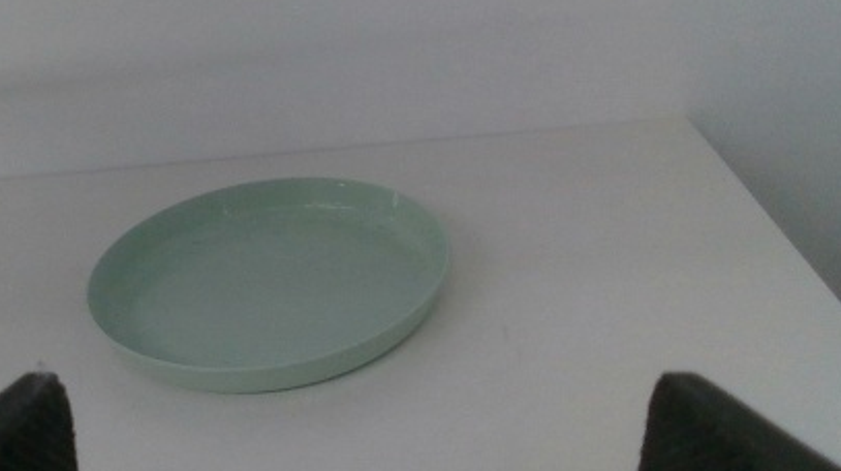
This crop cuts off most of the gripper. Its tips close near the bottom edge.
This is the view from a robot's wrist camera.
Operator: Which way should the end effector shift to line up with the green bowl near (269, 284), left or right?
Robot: left
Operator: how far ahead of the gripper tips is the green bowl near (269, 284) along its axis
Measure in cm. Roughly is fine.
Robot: 34 cm
